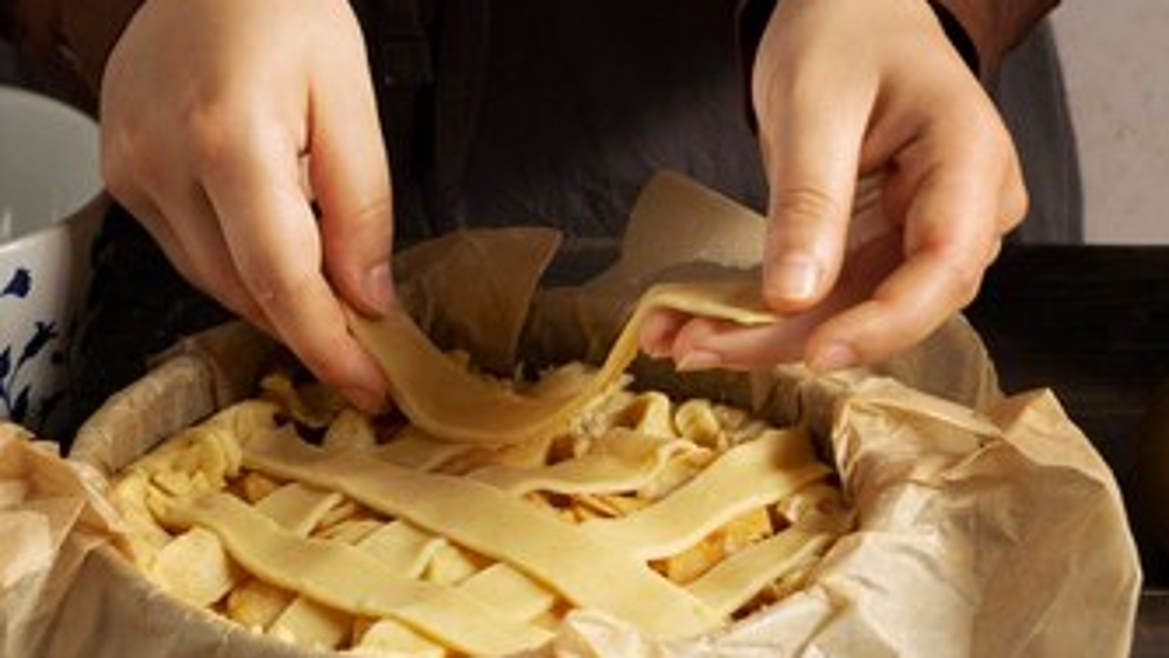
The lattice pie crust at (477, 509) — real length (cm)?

21.2 centimetres

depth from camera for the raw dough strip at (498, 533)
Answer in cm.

136.5 centimetres

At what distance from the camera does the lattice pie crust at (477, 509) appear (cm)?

138.0 centimetres

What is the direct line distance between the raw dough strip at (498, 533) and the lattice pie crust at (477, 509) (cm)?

1.8 centimetres

